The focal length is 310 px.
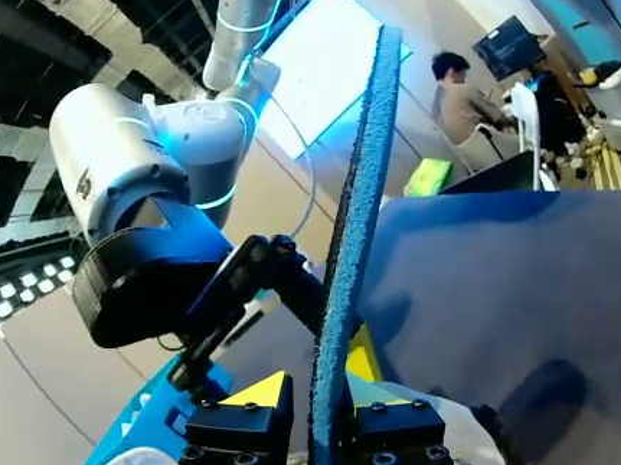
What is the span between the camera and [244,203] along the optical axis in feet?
7.798

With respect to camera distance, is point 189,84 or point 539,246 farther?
point 189,84

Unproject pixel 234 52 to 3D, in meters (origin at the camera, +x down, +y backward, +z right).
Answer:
(-0.340, -0.488, -0.143)

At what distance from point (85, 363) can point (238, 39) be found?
94.34 inches

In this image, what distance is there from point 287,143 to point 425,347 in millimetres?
1887

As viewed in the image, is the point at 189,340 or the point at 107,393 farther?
the point at 107,393

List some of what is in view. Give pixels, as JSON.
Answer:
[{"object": "insole", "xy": [345, 281]}]

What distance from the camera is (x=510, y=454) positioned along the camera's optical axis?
0.391ft

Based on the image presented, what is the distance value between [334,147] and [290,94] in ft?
1.643

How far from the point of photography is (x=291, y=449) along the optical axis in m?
0.280

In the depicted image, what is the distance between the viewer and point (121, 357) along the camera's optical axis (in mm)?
2004

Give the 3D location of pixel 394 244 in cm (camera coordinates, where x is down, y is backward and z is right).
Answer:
(2.2, -61.3, 17.2)

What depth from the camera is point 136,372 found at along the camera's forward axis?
2.012m

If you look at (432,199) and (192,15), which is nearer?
(432,199)

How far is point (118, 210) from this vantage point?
18.3 centimetres

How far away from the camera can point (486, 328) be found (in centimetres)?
23.4

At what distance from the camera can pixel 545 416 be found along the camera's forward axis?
0.121 m

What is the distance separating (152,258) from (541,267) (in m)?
0.313
